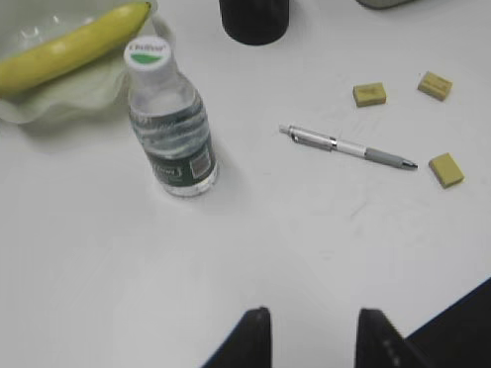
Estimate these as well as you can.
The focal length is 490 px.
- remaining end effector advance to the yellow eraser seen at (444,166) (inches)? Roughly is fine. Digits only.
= 15
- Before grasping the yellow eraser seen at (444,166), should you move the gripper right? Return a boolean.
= true
